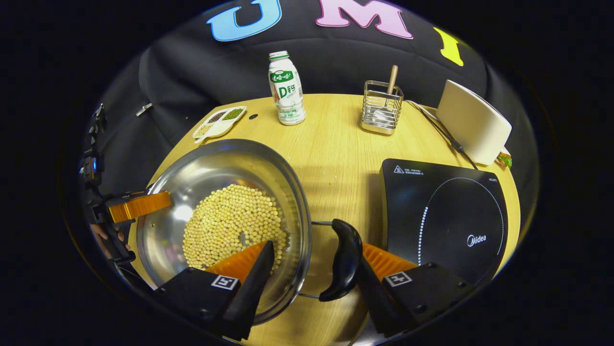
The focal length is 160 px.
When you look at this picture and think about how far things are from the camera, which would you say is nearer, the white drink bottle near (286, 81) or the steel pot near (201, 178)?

steel pot

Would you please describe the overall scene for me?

A light wooden table holds a shiny pan filled with small pale yellow, bean-like pieces, along with a black Midea cooktop. Toward the back are a white bottle with green markings, a wire basket with utensils, and a small tray with compartments. Dark fabric with colourful letters hangs behind the table, and black and orange gripper parts appear in the foreground.

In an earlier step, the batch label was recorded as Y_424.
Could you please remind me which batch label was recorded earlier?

The batch label was Y_424.

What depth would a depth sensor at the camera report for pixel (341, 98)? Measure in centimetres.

41.3

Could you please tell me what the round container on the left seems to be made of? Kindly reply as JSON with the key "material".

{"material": "metal"}

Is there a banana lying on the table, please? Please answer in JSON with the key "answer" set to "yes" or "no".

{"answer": "no"}

